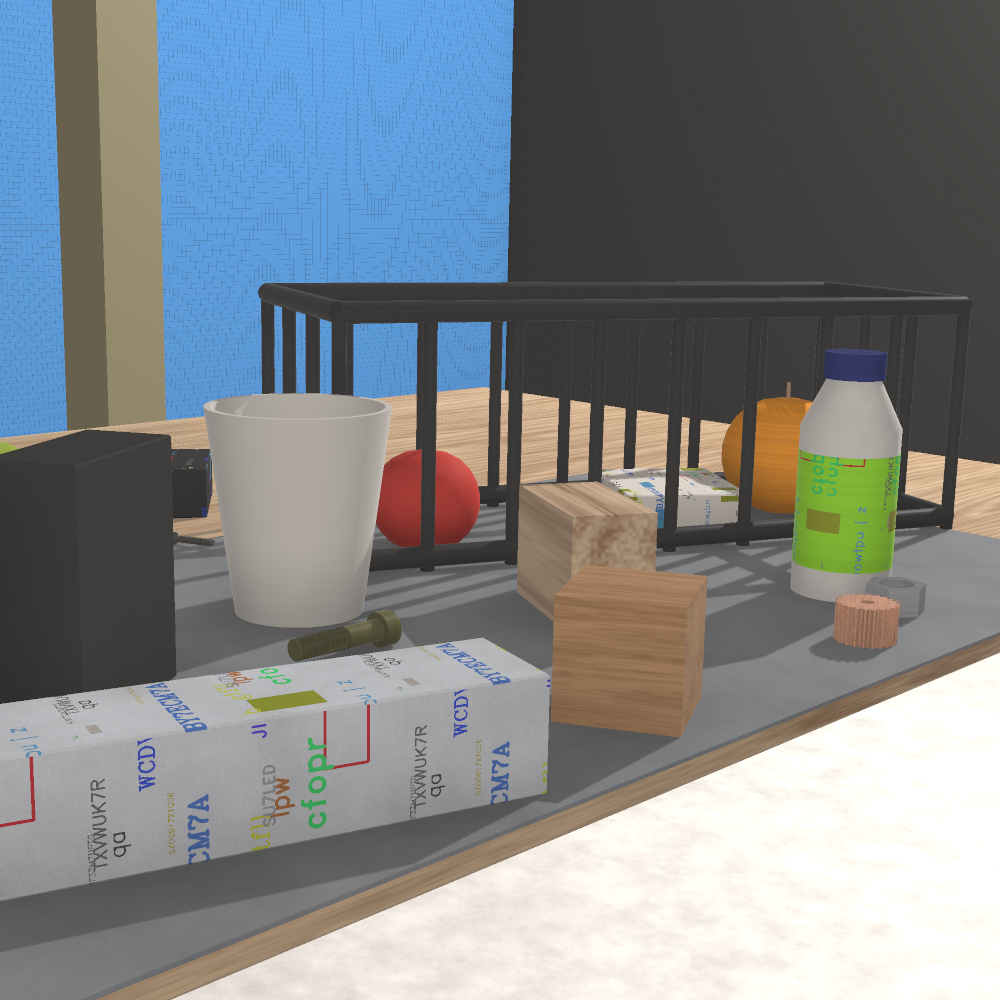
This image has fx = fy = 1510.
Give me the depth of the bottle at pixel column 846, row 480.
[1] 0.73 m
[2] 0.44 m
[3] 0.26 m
[1]
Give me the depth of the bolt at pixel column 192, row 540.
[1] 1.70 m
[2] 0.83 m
[2]
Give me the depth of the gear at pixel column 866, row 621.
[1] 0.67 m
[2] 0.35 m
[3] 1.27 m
[1]
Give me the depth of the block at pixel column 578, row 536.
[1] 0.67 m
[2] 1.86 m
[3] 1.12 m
[1]
